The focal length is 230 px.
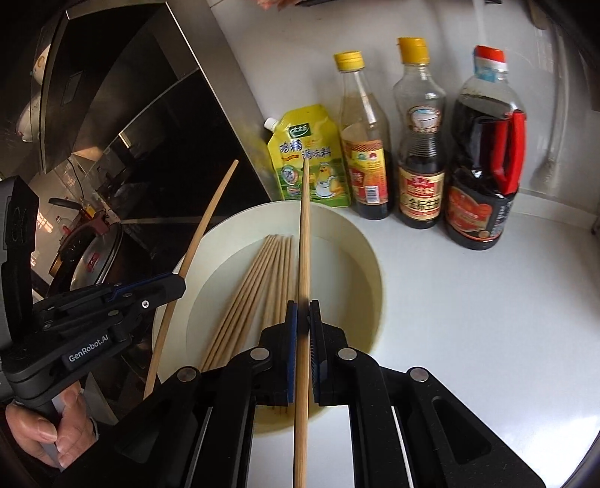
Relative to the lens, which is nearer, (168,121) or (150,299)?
(150,299)

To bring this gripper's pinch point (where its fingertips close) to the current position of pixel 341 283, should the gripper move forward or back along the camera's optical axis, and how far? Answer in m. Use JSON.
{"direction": "forward", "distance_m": 0.145}

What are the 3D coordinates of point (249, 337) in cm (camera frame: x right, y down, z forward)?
(-6.3, 10.1, 26.6)

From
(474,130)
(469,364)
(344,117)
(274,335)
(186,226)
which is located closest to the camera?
(274,335)

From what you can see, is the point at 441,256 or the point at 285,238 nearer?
the point at 441,256

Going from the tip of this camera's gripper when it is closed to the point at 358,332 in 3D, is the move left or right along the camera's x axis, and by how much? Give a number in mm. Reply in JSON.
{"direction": "right", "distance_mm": 60}

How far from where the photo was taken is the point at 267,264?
1.068 ft

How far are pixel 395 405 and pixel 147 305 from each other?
148 millimetres

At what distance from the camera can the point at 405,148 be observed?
0.787 feet

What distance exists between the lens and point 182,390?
0.186ft

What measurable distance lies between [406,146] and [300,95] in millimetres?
177

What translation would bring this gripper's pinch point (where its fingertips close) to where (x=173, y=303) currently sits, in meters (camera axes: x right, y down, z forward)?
(-0.103, 0.002, 0.032)

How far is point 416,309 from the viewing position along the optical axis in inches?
9.69

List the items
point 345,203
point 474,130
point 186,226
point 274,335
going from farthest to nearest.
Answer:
point 186,226, point 345,203, point 474,130, point 274,335

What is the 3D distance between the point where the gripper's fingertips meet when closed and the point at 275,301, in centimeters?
16.2

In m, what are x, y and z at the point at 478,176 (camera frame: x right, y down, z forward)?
(0.199, -0.088, 0.192)

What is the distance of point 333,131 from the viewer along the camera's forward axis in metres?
0.309

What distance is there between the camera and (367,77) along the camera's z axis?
0.746ft

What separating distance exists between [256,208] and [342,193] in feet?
0.476

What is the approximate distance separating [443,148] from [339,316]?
0.777ft

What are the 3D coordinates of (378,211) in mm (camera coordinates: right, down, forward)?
(117, -66, 332)

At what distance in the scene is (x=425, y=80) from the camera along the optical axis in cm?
16.0

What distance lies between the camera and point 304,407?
99 millimetres

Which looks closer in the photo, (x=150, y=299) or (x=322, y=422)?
(x=150, y=299)

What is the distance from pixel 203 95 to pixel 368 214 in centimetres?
30.5

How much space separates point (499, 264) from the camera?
0.232 meters

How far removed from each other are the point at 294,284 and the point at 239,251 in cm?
12.3
